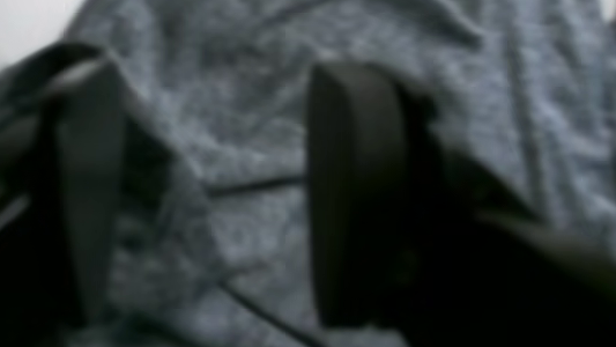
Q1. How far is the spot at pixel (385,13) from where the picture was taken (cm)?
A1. About 27.4 centimeters from the camera.

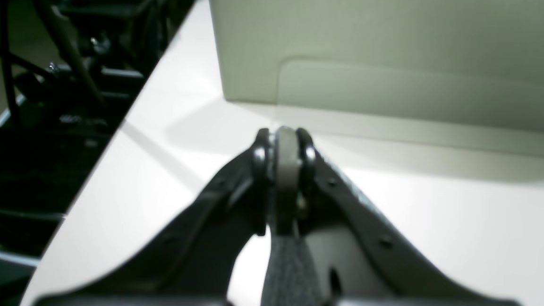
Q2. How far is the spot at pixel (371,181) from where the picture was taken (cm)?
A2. About 40.0 centimeters from the camera.

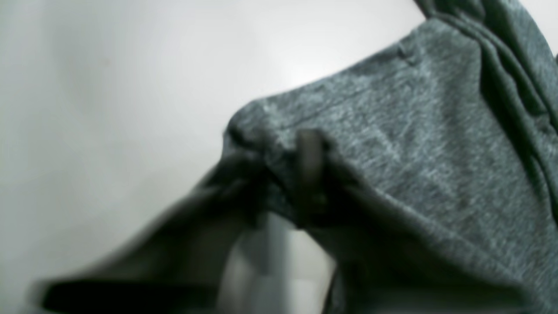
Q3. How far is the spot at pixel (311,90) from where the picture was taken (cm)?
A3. About 14.1 centimeters from the camera.

